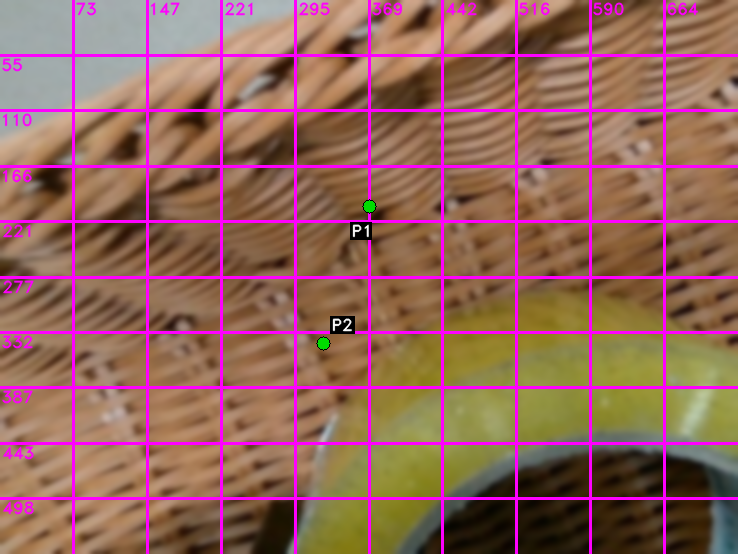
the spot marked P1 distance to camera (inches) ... 5.5
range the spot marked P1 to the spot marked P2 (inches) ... 1.4
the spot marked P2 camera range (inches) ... 6.3
